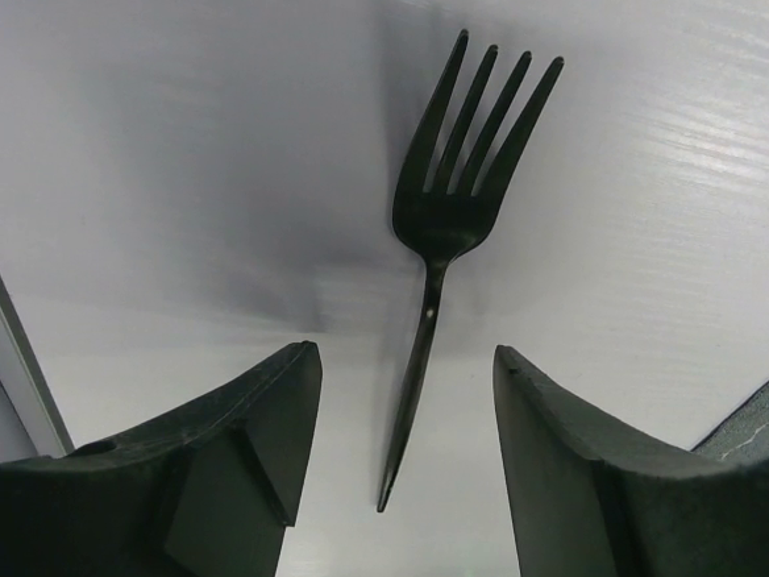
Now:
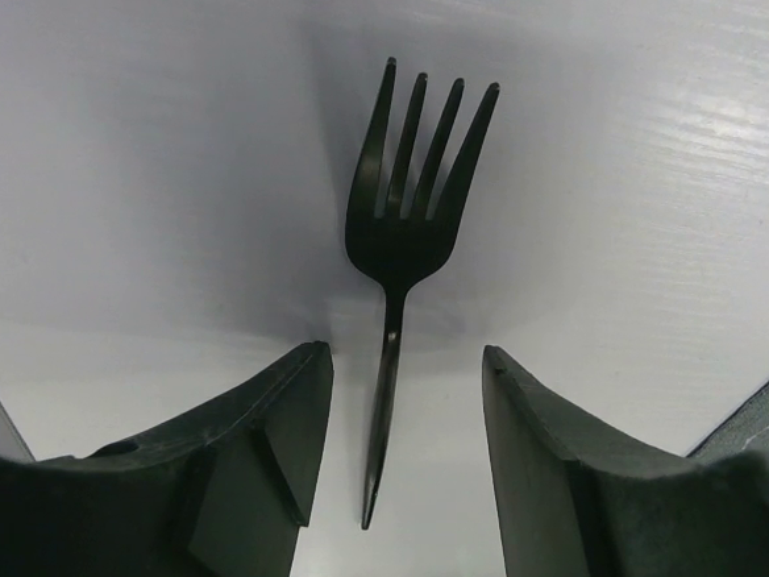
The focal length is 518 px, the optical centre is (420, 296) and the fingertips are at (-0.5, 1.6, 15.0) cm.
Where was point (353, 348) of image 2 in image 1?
[386, 326]
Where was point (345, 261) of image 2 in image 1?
[390, 234]
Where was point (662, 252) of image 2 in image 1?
[671, 244]
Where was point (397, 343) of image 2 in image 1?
[433, 319]
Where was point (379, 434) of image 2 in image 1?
[405, 417]
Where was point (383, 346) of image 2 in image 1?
[419, 323]
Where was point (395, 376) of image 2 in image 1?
[428, 354]
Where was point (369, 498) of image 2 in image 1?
[386, 483]
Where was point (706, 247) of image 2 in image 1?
[713, 241]
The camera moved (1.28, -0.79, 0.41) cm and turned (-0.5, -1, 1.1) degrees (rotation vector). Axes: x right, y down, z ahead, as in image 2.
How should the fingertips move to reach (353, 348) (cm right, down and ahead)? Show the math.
Match in image 1: (386, 326)
Lens distortion: small
With the camera's turn undone = (386, 326) rotated by (0.5, 1, -1.1) degrees = (396, 322)
Disparity in x = 396 - 353 = 43 px
Pixels from centre = 396 - 420 = -24 px
Depth = (focal length * move right - pixels from centre * move ahead) / disparity = (518 * 1.28 - (-24) * 0.41) / 43 = (663.04 - (-9.84)) / 43 = 672.88 / 43 = 15.6 cm
Right of the camera = (x - centre x) * depth / focal length = (353 - 420) * 15.6 / 518 = -2.0 cm
Down from the camera = (y - centre y) * depth / focal length = (348 - 296) * 15.6 / 518 = 1.6 cm
From the fingertips = (right, down, depth) - fingertips = (-2.0, 1.6, 15.6) - (-0.5, 1.6, 15.0) = (-1.5, 0.0, 0.6) cm
Between the fingers? yes
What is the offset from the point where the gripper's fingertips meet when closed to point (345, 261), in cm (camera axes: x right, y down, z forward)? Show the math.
Match in image 1: (390, 234)
Lens distortion: small
With the camera's turn undone = (390, 234) rotated by (0.5, 1, -1.1) degrees = (398, 230)
Disparity in x = 398 - 345 = 53 px
Pixels from centre = 398 - 420 = -22 px
Depth = (focal length * move right - pixels from centre * move ahead) / disparity = (518 * 1.28 - (-22) * 0.41) / 53 = (663.04 - (-9.02)) / 53 = 672.06 / 53 = 12.7 cm
Right of the camera = (x - centre x) * depth / focal length = (345 - 420) * 12.7 / 518 = -1.8 cm
Down from the camera = (y - centre y) * depth / focal length = (261 - 296) * 12.7 / 518 = -0.9 cm
From the fingertips = (right, down, depth) - fingertips = (-1.8, -0.9, 12.7) - (-0.5, 1.6, 15.0) = (-1.3, -2.5, -2.3) cm
Between the fingers? no
